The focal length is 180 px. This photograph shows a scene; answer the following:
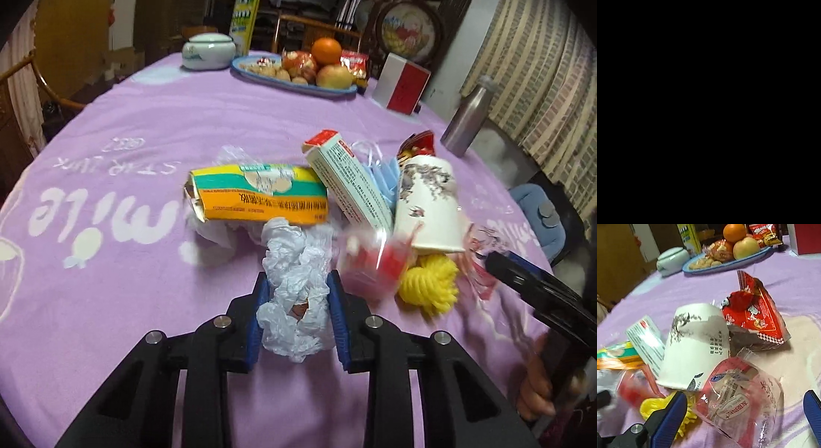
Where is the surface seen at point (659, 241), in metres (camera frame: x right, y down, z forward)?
(-0.790, -1.378, 2.255)

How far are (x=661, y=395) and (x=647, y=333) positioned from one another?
0.292 feet

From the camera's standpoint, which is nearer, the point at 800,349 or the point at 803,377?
the point at 803,377

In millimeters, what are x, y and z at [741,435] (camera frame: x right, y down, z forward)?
(20, 68, 105)

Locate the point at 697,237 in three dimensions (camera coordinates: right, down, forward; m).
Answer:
(-0.067, -0.408, 0.649)

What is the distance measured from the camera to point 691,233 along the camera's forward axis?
0.624 m

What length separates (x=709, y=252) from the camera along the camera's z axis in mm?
509

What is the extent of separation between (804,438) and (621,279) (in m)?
2.511

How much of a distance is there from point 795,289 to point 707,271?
10.74 inches

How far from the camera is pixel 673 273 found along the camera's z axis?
0.650m

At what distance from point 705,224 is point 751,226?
3107 millimetres

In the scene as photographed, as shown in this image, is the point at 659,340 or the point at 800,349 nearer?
the point at 800,349

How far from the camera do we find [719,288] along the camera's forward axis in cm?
38.1

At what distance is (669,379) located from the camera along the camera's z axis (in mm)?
154

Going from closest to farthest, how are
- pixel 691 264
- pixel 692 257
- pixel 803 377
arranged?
pixel 803 377 → pixel 691 264 → pixel 692 257

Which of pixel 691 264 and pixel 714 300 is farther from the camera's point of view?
pixel 691 264

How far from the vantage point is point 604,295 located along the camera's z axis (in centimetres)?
184.9

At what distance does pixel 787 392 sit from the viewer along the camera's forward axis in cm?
14.7

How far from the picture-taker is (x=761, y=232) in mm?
477

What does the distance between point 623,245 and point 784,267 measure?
247.5 centimetres

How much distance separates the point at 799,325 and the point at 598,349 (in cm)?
45.9

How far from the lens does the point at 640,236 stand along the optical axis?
2.247 metres

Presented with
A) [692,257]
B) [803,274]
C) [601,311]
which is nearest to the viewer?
[803,274]
